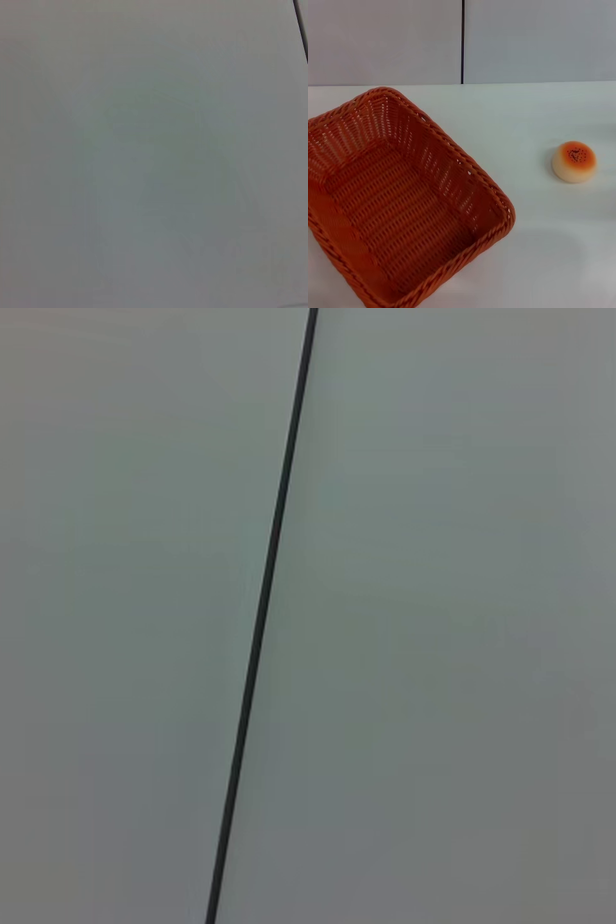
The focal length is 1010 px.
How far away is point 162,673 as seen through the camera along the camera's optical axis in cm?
40.4

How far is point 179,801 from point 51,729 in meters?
0.06

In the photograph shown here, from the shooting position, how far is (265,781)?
0.40 metres

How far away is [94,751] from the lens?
390 millimetres

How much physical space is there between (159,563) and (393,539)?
0.10 m

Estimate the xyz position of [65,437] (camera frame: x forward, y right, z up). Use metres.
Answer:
(0.421, -0.102, 0.076)

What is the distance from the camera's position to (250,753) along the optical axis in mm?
403

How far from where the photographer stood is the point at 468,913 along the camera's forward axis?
0.40 meters

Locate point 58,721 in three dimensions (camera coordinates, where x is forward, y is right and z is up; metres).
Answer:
(0.391, -0.097, -0.041)

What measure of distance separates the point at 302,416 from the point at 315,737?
0.14m

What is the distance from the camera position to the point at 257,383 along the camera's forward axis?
0.44 meters

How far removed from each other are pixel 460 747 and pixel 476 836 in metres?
0.04

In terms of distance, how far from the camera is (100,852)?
38.2 cm

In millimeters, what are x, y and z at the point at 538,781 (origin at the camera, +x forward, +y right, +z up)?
(421, 92, -67)

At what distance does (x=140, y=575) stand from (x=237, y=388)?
95mm

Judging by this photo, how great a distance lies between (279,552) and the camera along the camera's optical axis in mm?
428

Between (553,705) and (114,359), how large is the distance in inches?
9.32

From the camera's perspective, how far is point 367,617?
42.6cm
